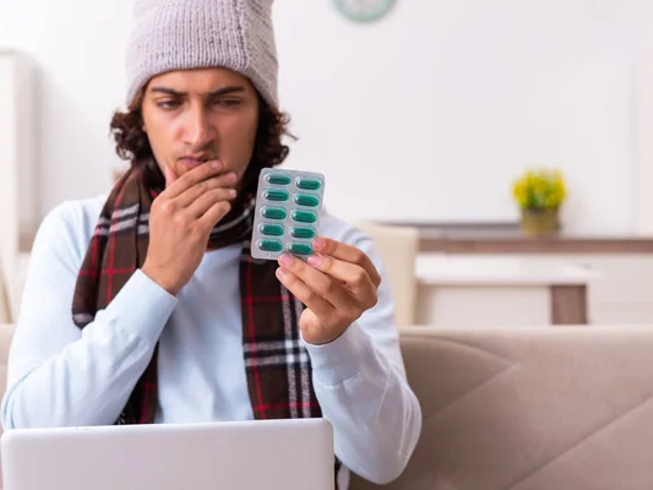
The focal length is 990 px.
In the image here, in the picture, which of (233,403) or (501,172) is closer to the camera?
(233,403)

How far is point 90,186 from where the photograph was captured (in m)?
4.62

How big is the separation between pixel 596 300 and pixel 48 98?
8.62 ft

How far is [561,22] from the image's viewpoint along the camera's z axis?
4.58m

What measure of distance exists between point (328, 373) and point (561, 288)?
1.59m

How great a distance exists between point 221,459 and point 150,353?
458 millimetres

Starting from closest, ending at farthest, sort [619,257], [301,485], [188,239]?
[301,485]
[188,239]
[619,257]

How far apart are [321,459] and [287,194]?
25cm

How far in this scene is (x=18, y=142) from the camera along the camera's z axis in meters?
4.37

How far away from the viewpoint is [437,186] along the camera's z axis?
4613 millimetres

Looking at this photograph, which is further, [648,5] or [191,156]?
[648,5]

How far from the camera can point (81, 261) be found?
4.10 ft

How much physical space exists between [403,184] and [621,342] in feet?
11.0

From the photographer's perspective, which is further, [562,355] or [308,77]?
[308,77]

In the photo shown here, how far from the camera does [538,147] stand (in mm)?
4589

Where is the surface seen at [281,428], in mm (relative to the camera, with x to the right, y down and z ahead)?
(-31, 126, 685)

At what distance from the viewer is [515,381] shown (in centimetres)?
129

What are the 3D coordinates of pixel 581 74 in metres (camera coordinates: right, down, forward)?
(1.18, -0.79, 4.60)

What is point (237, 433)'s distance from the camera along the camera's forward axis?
683 millimetres

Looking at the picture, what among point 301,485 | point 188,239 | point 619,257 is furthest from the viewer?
point 619,257

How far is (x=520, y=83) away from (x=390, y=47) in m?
0.62

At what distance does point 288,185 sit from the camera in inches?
33.0

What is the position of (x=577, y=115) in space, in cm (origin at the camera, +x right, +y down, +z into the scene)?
(117, -60, 461)
